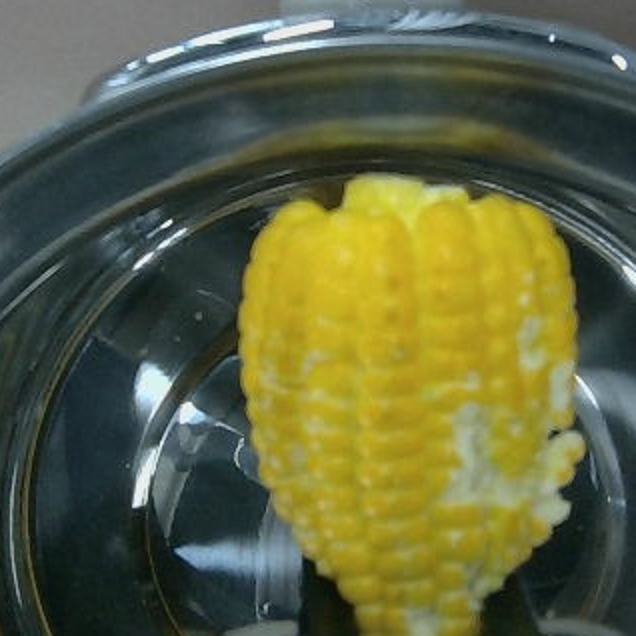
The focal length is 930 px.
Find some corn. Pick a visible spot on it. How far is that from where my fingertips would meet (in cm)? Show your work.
Where the fingertips would meet: pixel (401, 584), depth ~ 16.0 cm
Corn: pixel (411, 323), depth ~ 11.9 cm
Ahead = object depth - fingertip depth = 11.9 - 16.0 = -4.1 cm
Right of the fingertips ~ -0.2 cm
Down from the fingertips ~ -4.8 cm
Total distance = sqrt(ahead**2 + right**2 + down**2) = sqrt((-4.1)**2 + (-0.2)**2 + (-4.8)**2) = 6.3 cm
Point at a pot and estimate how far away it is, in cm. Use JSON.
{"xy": [1, 497], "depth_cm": 21.9}
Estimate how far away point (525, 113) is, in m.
0.157
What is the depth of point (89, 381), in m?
0.235
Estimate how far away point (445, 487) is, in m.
0.120
